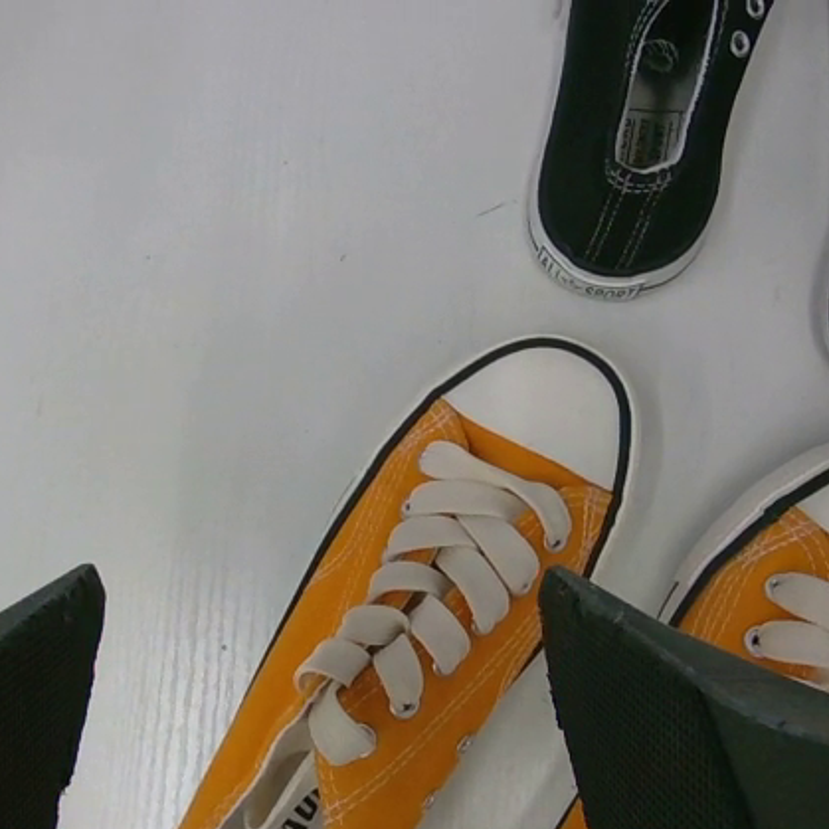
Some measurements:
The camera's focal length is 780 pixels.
**Question:** If this photo were flipped top-to-bottom, on which side would the black canvas sneaker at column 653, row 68 appear, left or right?
[A] right
[B] left
**Answer:** A

**Question:** Compared with the orange shoe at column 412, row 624, which side edge of the frame is the black canvas sneaker farther from, left or right?
[A] right
[B] left
**Answer:** B

**Question:** Tearing strips off a print of this image starting at its top, which of the orange shoe or the black canvas sneaker is torn away first?
[A] the black canvas sneaker
[B] the orange shoe
**Answer:** A

